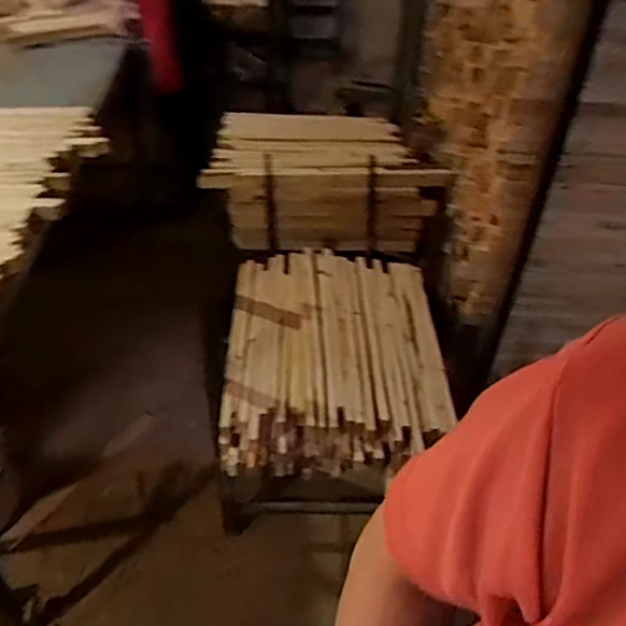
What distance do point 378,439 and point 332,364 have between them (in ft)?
0.623

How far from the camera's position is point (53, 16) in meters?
2.227

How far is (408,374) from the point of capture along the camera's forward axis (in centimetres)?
121.7

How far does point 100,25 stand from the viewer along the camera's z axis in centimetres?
217.7

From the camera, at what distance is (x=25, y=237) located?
1352 millimetres

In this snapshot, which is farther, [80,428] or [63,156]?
[80,428]

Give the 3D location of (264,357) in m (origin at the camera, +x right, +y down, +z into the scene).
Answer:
(-0.098, 0.089, 1.270)

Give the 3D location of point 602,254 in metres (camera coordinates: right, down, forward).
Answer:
(0.594, -0.120, 1.305)

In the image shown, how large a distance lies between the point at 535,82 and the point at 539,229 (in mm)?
290

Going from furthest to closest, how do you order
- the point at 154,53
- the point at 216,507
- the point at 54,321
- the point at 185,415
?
the point at 154,53 → the point at 54,321 → the point at 185,415 → the point at 216,507

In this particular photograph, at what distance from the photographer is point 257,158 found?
165.3 centimetres

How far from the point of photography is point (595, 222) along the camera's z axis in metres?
1.250

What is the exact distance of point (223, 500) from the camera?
1.547m

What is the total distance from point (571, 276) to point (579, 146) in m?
0.298

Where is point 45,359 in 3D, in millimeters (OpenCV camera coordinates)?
(-852, 149, 2029)

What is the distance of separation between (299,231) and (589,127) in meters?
0.785

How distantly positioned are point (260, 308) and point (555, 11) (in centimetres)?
78.7

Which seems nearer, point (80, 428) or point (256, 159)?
point (256, 159)

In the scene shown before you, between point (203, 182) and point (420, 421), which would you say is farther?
point (203, 182)

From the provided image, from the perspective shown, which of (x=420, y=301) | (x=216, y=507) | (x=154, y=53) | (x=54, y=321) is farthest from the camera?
(x=154, y=53)

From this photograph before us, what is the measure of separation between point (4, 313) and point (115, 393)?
43.4 centimetres

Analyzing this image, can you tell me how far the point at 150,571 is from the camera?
1496 mm

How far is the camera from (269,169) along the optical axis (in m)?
1.635
